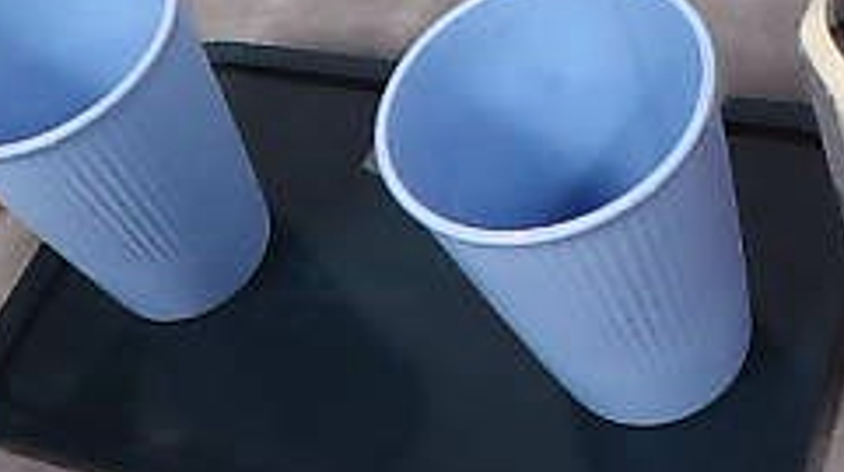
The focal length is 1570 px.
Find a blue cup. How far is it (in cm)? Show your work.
Pixel: (57, 75)
Opposite edges: (28, 223), (191, 26)
Apparent size = √((191 - 28)² + (223 - 26)²) = 256 px
True size ≈ 7.1 cm
Depth = focal length · true size / apparent size = 1570 · 7.1 / 256 = 43.5 cm
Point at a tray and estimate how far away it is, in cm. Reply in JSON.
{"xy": [351, 403], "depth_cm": 45.3}
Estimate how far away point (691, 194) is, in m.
0.35
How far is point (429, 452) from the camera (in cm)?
43.4
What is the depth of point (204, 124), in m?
0.46
